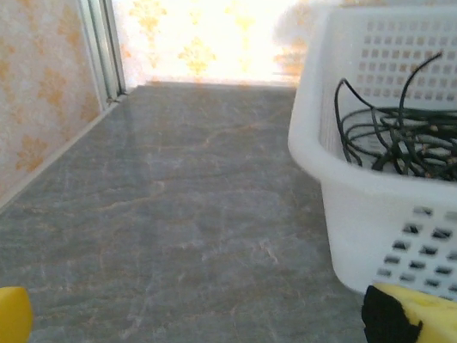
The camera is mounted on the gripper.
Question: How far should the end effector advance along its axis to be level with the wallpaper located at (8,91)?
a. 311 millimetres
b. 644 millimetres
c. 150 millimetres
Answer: a. 311 millimetres

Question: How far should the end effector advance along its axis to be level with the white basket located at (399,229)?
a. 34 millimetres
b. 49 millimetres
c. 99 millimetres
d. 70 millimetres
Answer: b. 49 millimetres

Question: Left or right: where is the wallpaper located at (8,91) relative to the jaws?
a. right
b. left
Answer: b. left

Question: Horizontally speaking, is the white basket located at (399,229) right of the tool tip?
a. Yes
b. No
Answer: a. Yes

